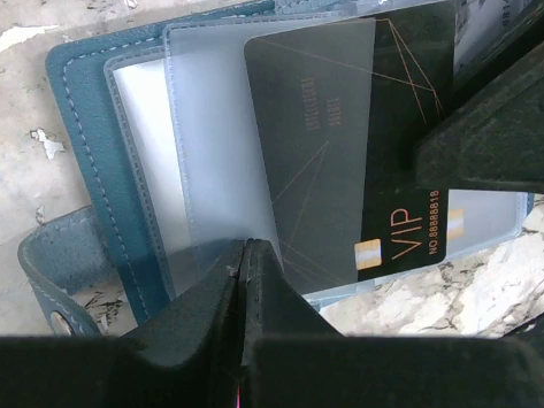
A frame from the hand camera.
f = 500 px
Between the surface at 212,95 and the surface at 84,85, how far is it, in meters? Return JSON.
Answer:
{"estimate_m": 0.031}
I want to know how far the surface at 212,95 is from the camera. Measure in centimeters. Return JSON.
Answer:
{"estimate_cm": 12.9}
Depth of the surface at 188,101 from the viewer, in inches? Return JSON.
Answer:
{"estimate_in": 5.0}
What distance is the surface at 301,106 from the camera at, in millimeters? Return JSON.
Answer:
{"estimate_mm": 135}
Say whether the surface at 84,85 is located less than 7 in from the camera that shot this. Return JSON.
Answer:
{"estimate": true}
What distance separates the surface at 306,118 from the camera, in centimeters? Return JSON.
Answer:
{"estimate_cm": 13.7}
